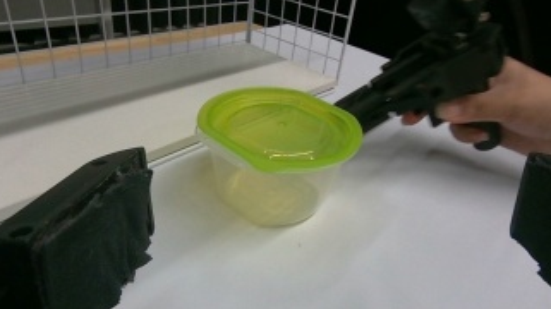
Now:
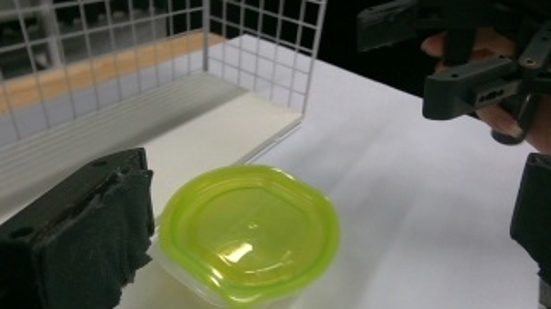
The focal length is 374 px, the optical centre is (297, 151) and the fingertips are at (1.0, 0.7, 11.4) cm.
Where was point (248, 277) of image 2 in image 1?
[276, 157]
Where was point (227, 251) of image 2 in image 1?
[258, 140]
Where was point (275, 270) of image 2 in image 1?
[299, 156]
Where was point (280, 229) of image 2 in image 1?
[307, 133]
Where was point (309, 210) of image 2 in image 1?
[334, 123]
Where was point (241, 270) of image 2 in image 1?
[269, 152]
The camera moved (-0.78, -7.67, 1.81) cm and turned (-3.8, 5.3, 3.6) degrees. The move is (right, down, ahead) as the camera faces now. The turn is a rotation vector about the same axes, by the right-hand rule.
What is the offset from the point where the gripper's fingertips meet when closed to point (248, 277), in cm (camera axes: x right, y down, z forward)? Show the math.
In image 1: (276, 157)
Lens distortion: small
With the camera's turn undone = (276, 157) rotated by (3.8, -5.3, -3.6) degrees = (241, 135)
Parallax in y = 135 - 277 = -142 px
Pixels from centre = 135 - 151 = -16 px
Depth = (focal length * move down - pixels from centre * move ahead) / parallax = (374 * (-7.67) - (-16) * 1.81) / (-142) = (-2868.58 - (-28.96)) / (-142) = -2839.62 / (-142) = 20.0 cm
Right of the camera = (x - centre x) * depth / focal length = (248 - 297) * 20.0 / 374 = -2.6 cm
Down from the camera = (y - centre y) * depth / focal length = (277 - 151) * 20.0 / 374 = 6.7 cm
From the fingertips = (right, down, depth) - fingertips = (-2.6, 6.7, 20.0) - (1.0, 0.7, 11.4) = (-3.6, 6.0, 8.6) cm
Between the fingers? no
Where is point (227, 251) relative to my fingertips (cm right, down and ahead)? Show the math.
In image 1: (258, 140)
Lens distortion: small
With the camera's turn undone = (258, 140) rotated by (3.8, -5.3, -3.6) degrees = (221, 118)
Parallax in y = 118 - 251 = -133 px
Pixels from centre = 118 - 151 = -33 px
Depth = (focal length * move down - pixels from centre * move ahead) / parallax = (374 * (-7.67) - (-33) * 1.81) / (-133) = (-2868.58 - (-59.73)) / (-133) = -2808.85 / (-133) = 21.1 cm
Right of the camera = (x - centre x) * depth / focal length = (227 - 297) * 21.1 / 374 = -3.9 cm
Down from the camera = (y - centre y) * depth / focal length = (251 - 151) * 21.1 / 374 = 5.6 cm
From the fingertips = (right, down, depth) - fingertips = (-3.9, 5.6, 21.1) - (1.0, 0.7, 11.4) = (-4.9, 4.9, 9.7) cm
Between the fingers? no
